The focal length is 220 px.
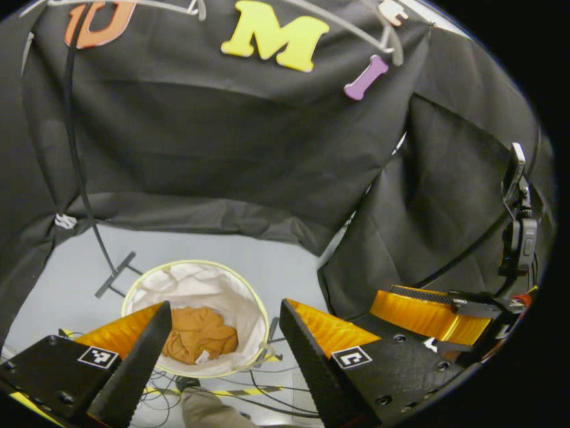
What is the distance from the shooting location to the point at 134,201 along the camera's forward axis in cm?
91.7

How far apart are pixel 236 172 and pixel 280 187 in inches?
9.08

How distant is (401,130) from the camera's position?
0.862m

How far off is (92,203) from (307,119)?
114.8cm

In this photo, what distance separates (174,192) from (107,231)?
1.730 ft

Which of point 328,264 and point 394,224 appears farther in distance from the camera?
point 328,264

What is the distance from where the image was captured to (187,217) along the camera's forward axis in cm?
104.8

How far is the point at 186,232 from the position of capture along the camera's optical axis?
3.671 ft

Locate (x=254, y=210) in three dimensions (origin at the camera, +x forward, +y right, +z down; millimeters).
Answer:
(1127, -155, -20)

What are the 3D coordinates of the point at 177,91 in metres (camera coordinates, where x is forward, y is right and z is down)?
(0.548, -0.316, -0.459)

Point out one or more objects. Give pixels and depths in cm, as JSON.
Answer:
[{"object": "brown garment", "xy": [199, 334], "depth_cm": 65.3}]

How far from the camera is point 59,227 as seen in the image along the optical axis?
696 millimetres

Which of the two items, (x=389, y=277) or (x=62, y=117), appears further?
(x=389, y=277)

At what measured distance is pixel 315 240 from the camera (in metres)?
1.293

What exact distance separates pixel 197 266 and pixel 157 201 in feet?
1.930

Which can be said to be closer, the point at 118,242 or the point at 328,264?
the point at 118,242

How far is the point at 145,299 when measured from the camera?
0.482 meters

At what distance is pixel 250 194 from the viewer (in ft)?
3.367
